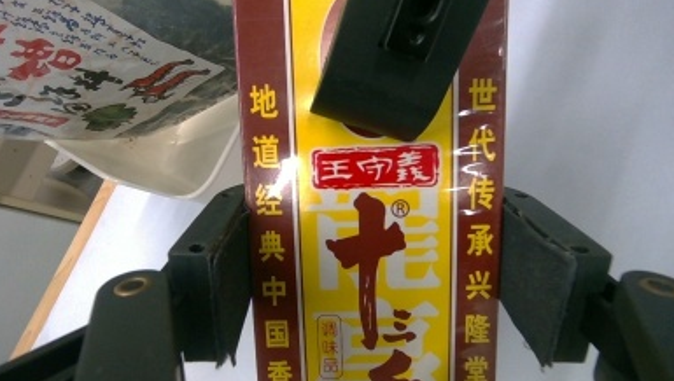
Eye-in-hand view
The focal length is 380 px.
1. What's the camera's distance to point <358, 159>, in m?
0.081
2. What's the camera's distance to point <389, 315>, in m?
0.087
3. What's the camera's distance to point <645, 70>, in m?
0.165
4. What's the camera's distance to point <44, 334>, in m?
0.335
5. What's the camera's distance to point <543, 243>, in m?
0.072
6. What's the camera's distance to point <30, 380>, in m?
0.054
